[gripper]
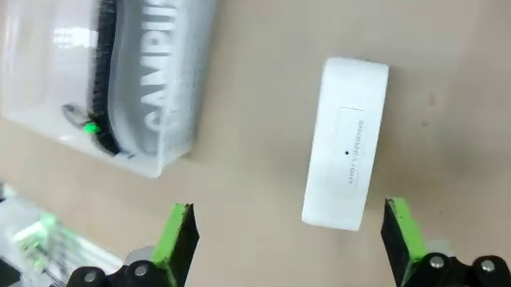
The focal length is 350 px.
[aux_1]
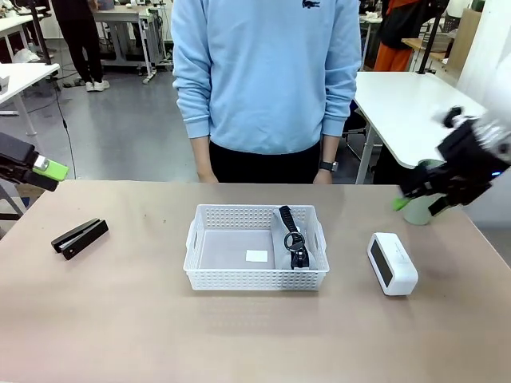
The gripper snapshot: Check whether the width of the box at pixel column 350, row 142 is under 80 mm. Yes.
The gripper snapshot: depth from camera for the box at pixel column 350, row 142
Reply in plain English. I'd say 249 mm.
